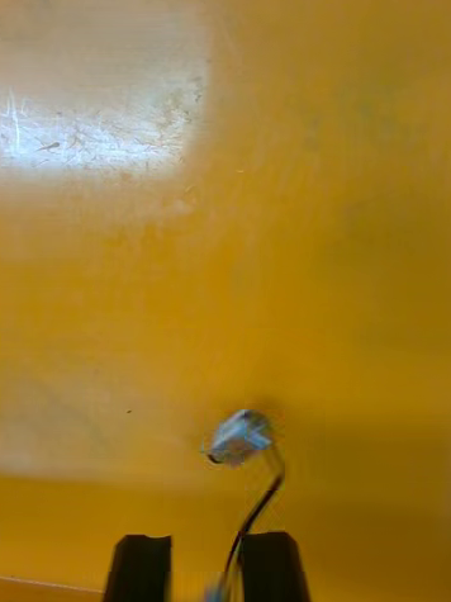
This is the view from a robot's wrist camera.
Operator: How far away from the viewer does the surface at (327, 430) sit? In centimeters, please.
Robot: 16.8 centimeters
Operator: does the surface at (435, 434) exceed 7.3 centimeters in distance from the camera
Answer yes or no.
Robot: Yes
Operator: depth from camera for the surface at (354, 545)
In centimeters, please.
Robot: 17.8 centimeters
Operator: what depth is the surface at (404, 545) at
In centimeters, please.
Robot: 17.7 centimeters
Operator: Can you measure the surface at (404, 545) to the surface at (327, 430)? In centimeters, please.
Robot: 5.4 centimeters
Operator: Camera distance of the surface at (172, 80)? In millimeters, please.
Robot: 145 millimeters
